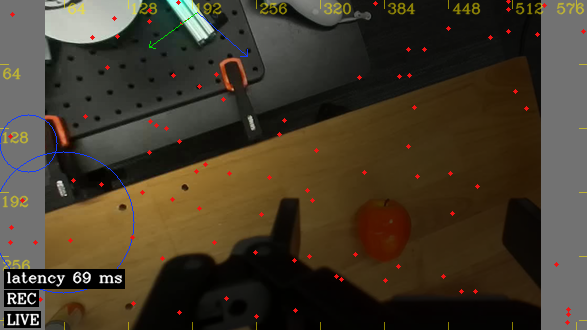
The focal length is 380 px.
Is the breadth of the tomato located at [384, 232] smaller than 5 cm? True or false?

false

